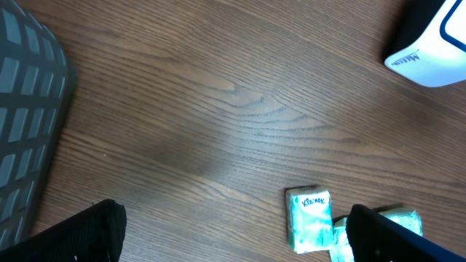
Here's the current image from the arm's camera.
Query: how far to the grey basket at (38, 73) from gripper tips in each direction
Use m. Use a full sentence.
Result: Your fingertips get to the grey basket if you move the hand 0.153 m left, 0.033 m up and 0.114 m forward.
Query: Going 0.1 m along the direction the fingers point: short of the mint-green packet at (308, 199) still?
Result: yes
Query: How far left or right should I steer the arm to line up with the mint-green packet at (308, 199)? Use m. Use a full sentence.
Result: To be in line with the mint-green packet at (308, 199), the fingertips should slide 0.090 m right.
